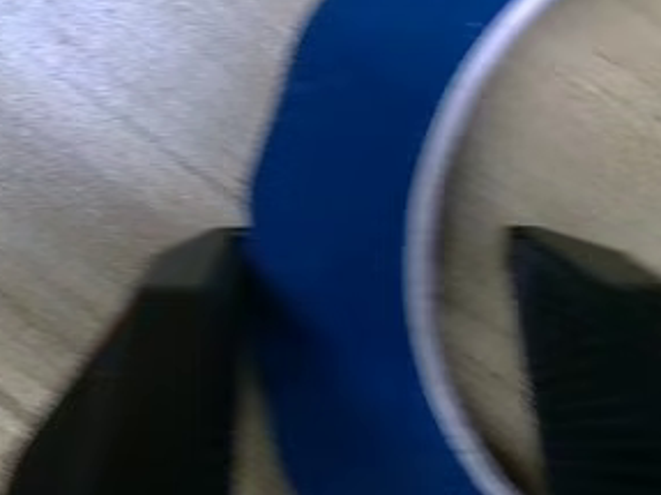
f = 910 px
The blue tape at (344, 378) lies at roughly 9.7 cm from the camera.
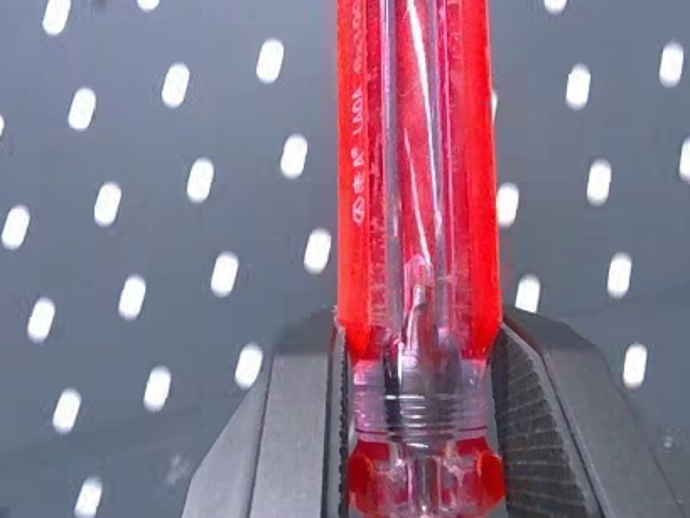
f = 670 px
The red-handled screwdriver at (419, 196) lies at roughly 9.2 cm from the camera.
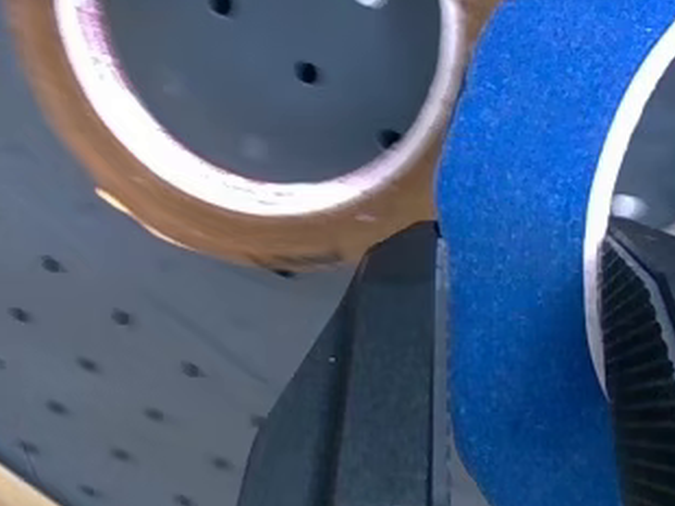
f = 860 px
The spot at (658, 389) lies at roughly 7.3 cm from the camera.
